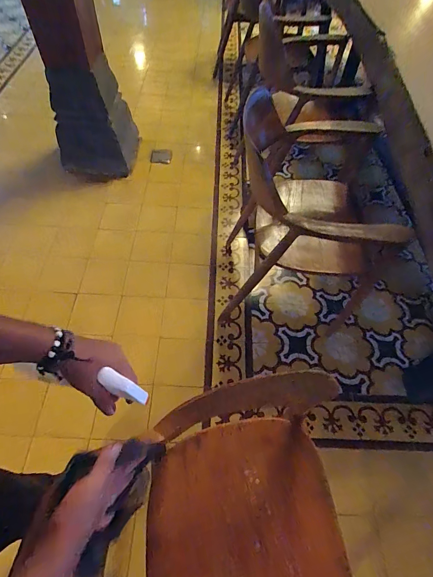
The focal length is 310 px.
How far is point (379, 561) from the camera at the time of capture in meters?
0.98

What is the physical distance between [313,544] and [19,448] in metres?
1.01

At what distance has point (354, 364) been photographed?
135.4 cm

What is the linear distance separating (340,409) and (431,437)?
351 millimetres

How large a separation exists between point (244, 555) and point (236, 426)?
252mm

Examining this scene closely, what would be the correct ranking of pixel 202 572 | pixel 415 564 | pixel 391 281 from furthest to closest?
pixel 391 281
pixel 415 564
pixel 202 572

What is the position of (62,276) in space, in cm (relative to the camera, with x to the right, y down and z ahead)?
(-84.6, -6.7, 171.1)

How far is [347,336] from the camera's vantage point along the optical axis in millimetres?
1425

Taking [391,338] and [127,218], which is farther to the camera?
[127,218]

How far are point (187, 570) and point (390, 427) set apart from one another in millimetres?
927

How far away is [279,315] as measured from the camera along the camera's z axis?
1.47m

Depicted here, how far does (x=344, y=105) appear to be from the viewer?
1497mm

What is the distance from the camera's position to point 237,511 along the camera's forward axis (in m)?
0.71

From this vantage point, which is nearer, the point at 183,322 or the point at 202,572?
the point at 202,572

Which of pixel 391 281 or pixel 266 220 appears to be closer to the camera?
pixel 266 220

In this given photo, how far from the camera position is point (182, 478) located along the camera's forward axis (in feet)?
2.48

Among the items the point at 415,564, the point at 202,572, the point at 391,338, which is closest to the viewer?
the point at 202,572

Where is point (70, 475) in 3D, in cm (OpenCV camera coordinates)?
(-18.2, 23.3, 38.8)

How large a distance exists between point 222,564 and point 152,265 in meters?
1.23

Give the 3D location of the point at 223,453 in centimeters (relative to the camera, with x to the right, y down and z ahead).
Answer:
(1.8, 41.0, 77.1)

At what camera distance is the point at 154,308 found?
142.6cm

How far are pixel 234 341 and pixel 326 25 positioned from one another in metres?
2.17

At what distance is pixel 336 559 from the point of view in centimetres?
61.1
